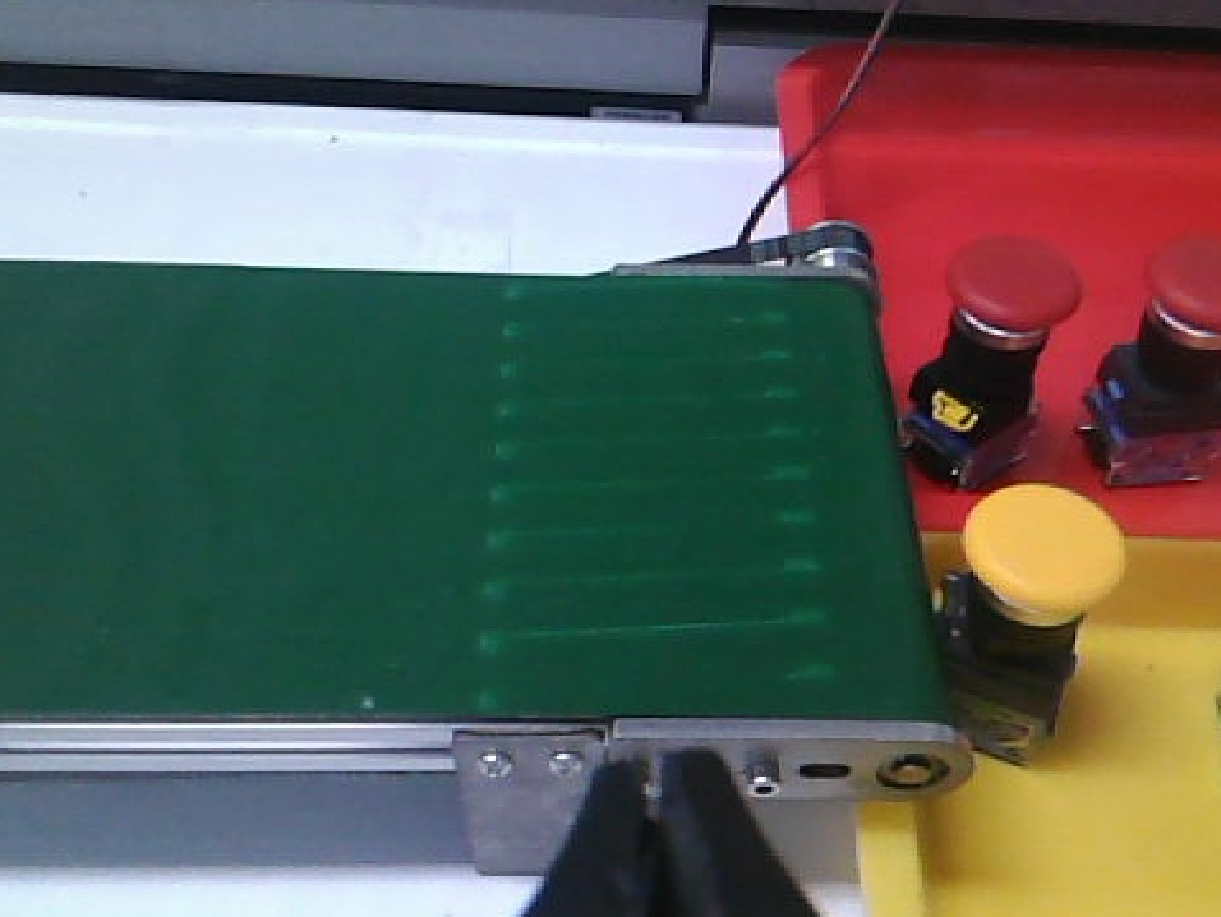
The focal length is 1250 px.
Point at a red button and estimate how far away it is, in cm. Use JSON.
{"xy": [1010, 284], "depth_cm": 35.5}
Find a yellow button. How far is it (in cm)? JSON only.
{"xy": [1038, 542], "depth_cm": 29.7}
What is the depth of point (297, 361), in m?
0.339
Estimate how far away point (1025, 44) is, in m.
0.510
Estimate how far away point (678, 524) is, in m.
0.307
